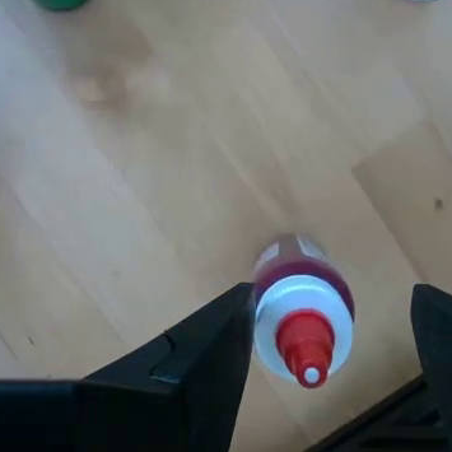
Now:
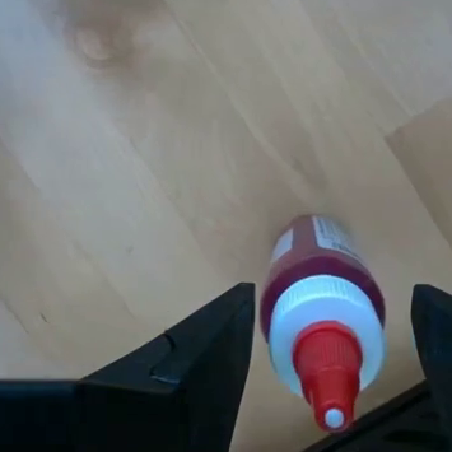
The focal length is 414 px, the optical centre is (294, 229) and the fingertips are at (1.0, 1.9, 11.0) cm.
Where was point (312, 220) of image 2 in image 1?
[295, 236]
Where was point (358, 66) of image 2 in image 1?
[325, 108]
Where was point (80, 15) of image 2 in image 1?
[79, 64]
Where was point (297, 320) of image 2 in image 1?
[281, 307]
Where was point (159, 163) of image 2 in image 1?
[147, 192]
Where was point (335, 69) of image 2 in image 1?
[305, 110]
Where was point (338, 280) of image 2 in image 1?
[317, 280]
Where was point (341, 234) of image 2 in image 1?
[318, 250]
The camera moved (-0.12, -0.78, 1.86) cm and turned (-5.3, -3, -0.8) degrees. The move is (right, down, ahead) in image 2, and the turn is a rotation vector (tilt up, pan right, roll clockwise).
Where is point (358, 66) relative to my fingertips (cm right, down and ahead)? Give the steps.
In image 1: (325, 108)
Lens distortion: small
Corrected for the turn = (325, 108) rotated by (5.3, 3, 0.8) degrees = (350, 65)
Parallax in x = 350 - 358 = -8 px, too small to triangulate
Depth by eye ≈ 17.4 cm
Right of the camera = (x - centre x) · depth / focal length = (358 - 294) · 17.4 / 414 = 2.7 cm
Down from the camera = (y - centre y) · depth / focal length = (66 - 229) · 17.4 / 414 = -6.9 cm
Offset = (right, down, depth) - fingertips = (2.7, -6.9, 17.4) - (1.0, 1.9, 11.0) = (1.7, -8.8, 6.4) cm
If I closed now, would that point be between the fingertips? no
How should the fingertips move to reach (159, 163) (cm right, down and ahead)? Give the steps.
In image 1: (147, 192)
Lens distortion: small, but the parallax is too slight for a reliable depth
Depth by eye ≈ 18.1 cm
Right of the camera = (x - centre x) · depth / focal length = (159 - 294) · 18.1 / 414 = -5.9 cm
Down from the camera = (y - centre y) · depth / focal length = (163 - 229) · 18.1 / 414 = -2.9 cm
Offset = (right, down, depth) - fingertips = (-5.9, -2.9, 18.1) - (1.0, 1.9, 11.0) = (-6.9, -4.8, 7.1) cm
If I closed now, would that point be between the fingertips? no
